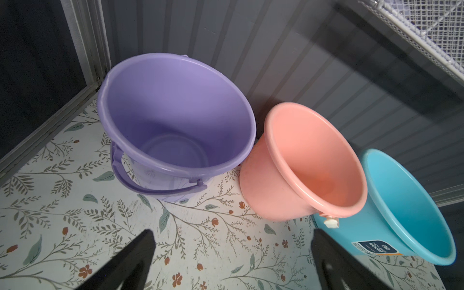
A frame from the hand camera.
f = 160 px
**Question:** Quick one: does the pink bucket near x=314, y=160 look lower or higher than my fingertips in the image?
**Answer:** Higher

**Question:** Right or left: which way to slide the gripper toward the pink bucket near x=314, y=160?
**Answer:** Right

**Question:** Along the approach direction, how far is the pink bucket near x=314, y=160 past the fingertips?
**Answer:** About 27.1 centimeters

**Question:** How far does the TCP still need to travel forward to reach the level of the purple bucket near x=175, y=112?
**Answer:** About 27.3 centimeters

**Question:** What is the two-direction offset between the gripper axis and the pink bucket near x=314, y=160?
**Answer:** Right: 19.8 centimeters, down: 11.9 centimeters

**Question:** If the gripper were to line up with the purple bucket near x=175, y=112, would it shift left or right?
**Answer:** Left

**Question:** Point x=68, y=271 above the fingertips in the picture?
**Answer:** No

